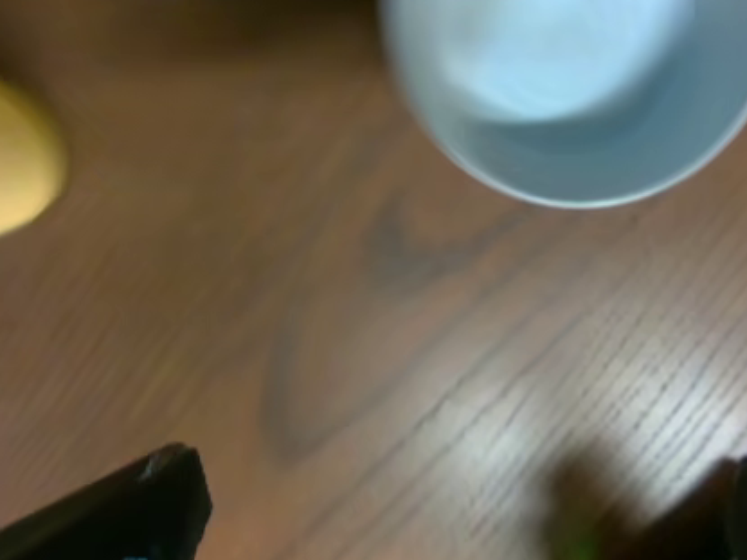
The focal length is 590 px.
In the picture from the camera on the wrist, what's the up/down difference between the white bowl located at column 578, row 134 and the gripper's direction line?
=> up 0.031m
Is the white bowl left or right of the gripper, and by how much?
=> right 0.046m
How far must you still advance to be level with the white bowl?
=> 0.163m
